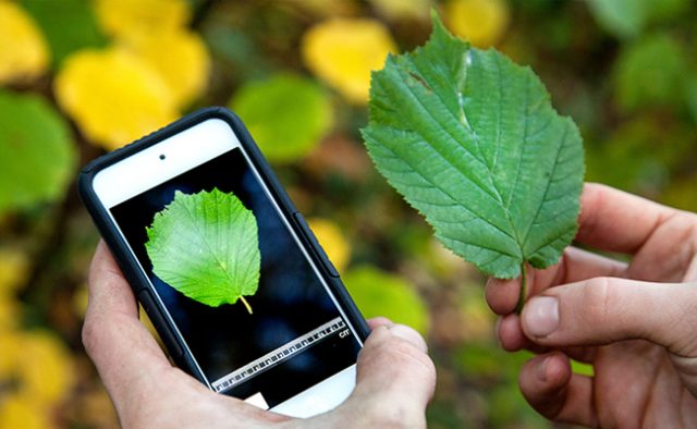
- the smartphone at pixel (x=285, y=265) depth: 38 cm
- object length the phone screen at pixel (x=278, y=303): 8 cm
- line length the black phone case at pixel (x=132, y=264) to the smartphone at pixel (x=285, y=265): 5 cm
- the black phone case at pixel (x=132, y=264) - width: 7 cm
